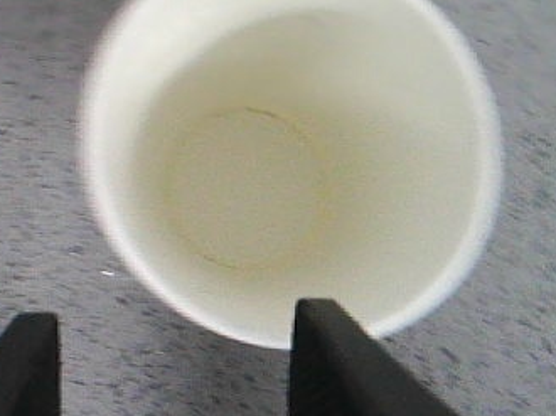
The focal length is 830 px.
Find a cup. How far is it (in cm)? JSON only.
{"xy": [288, 140], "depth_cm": 31.1}
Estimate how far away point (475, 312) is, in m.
0.298
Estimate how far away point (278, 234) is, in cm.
30.5
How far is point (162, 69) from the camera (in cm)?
22.8
